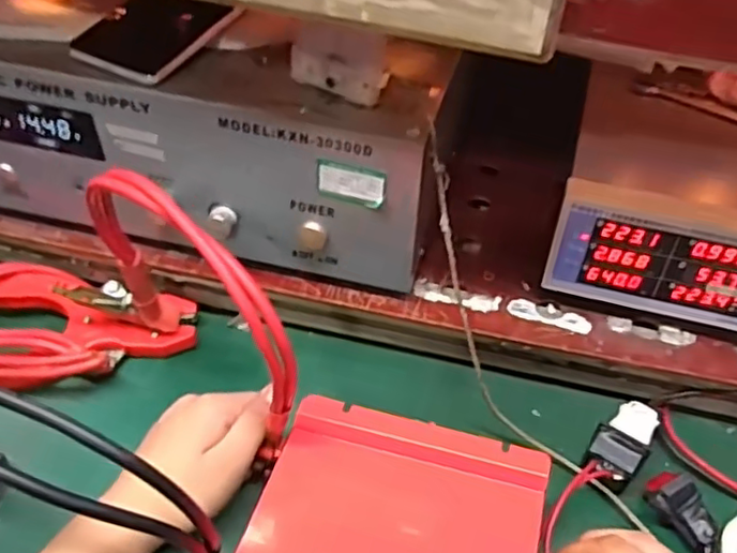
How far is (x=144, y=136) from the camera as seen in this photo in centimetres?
48.6

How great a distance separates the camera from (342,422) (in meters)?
0.432

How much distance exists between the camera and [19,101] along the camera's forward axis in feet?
1.634

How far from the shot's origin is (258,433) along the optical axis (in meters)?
0.425

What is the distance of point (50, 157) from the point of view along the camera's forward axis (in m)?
0.525

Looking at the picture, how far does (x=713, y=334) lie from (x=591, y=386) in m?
0.102

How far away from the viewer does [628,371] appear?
488 mm

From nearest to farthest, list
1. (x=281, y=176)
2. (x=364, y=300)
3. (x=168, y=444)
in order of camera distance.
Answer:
(x=168, y=444) → (x=281, y=176) → (x=364, y=300)

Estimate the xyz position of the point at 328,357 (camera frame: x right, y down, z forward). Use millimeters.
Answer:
(-33, 70, 563)

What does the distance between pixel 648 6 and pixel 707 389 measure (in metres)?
0.292

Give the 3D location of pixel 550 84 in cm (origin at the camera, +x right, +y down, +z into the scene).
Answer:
(21.8, -22.7, 80.3)

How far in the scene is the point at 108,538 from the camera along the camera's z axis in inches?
14.69

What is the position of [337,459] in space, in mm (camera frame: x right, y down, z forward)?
(-19, 120, 428)

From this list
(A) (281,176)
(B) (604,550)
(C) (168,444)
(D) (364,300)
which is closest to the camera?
(B) (604,550)

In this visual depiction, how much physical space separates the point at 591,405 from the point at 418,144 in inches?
10.05

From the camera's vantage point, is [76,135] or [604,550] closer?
[604,550]

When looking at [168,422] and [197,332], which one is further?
[197,332]

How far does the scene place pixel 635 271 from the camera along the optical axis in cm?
48.3

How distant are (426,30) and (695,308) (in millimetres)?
291

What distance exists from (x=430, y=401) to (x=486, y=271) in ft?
0.393

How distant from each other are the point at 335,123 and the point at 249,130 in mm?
59

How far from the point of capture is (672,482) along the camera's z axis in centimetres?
43.7

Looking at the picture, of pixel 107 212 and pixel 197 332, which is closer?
pixel 107 212
